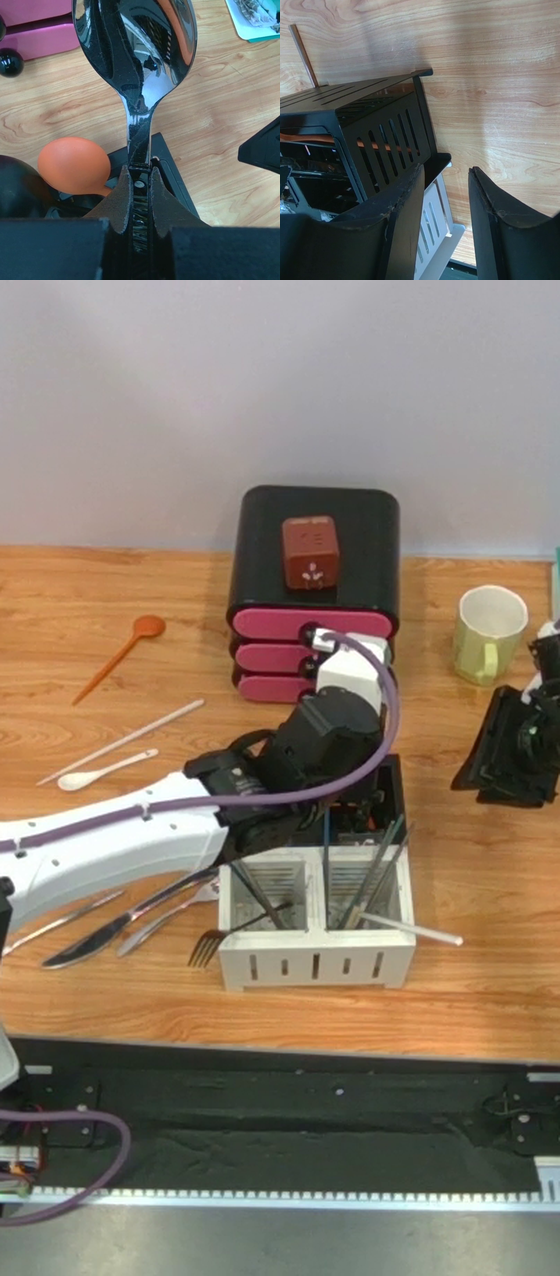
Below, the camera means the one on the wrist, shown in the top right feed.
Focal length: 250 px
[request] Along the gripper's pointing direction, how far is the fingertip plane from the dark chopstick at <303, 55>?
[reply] 21.8 cm
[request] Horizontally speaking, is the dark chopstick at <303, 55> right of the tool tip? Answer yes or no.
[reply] no
